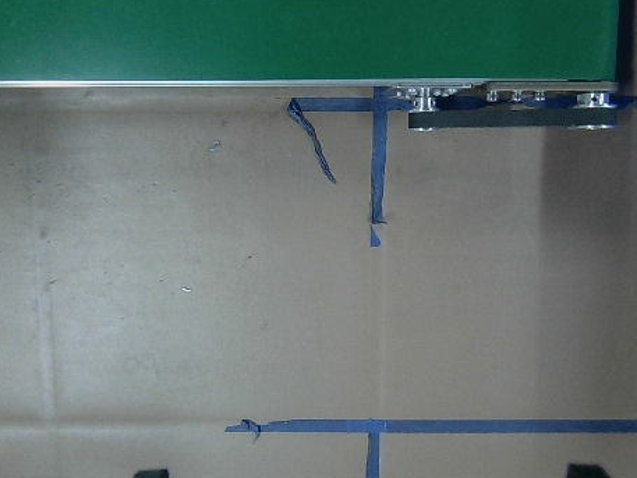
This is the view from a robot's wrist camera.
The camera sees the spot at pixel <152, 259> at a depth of 47.5 cm.
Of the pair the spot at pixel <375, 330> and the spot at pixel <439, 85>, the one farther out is the spot at pixel <375, 330>.
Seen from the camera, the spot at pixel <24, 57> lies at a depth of 38.9 cm.
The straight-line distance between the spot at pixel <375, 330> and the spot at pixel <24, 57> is 29.6 cm.
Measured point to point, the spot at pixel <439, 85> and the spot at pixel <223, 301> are 21.7 cm apart.
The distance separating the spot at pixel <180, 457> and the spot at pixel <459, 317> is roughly 23.7 cm.
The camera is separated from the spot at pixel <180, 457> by 49.3 cm.
